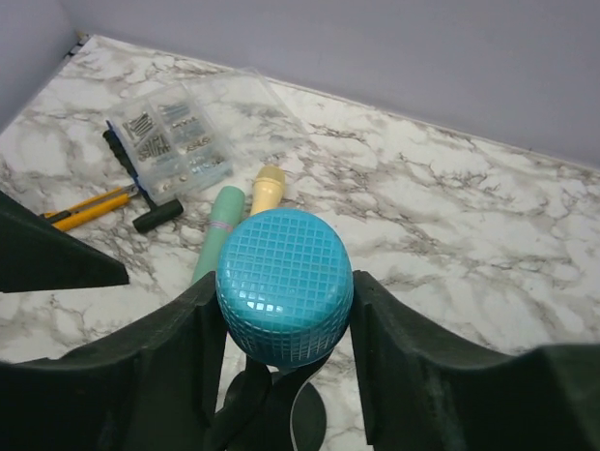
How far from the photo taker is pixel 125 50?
73.8 cm

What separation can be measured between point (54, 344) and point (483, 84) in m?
0.716

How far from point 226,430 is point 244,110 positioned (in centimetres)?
59.2

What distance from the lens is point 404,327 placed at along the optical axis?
0.283 ft

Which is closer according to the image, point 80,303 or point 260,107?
point 80,303

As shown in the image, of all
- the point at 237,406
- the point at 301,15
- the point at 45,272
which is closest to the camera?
the point at 237,406

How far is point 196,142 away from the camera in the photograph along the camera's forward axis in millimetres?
629

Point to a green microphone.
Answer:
(217, 243)

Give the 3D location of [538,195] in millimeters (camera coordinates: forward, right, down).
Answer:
(610, 390, -50)

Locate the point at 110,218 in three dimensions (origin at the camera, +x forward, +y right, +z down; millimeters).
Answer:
(567, -283, -11)

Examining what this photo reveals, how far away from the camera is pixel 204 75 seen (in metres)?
0.712

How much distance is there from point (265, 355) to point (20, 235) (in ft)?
0.467

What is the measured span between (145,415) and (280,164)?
573mm

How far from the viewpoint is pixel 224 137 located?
0.641m

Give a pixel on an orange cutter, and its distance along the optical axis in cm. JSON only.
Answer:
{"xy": [85, 210], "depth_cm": 55.5}

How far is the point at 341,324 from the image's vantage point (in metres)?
0.119

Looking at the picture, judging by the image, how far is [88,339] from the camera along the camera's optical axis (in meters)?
0.486

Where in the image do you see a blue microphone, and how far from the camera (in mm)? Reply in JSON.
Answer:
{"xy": [284, 281], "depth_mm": 114}

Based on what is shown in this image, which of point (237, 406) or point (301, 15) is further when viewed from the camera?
point (301, 15)

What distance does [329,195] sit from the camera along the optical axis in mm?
597
